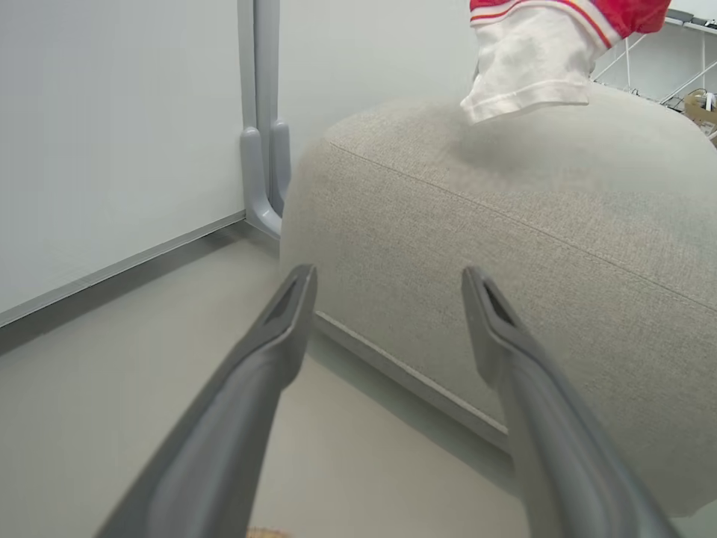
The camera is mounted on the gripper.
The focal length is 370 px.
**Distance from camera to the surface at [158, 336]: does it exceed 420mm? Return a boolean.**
true

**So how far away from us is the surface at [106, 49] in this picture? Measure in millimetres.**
The surface at [106, 49] sits about 411mm away.

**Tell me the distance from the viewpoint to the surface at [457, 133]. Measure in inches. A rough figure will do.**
It's about 15in away.

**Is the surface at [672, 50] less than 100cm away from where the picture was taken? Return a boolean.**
false

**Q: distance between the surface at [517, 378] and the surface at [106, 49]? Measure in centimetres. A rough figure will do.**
Roughly 54cm in a straight line.

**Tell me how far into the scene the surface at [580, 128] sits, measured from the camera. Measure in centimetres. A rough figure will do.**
45cm.

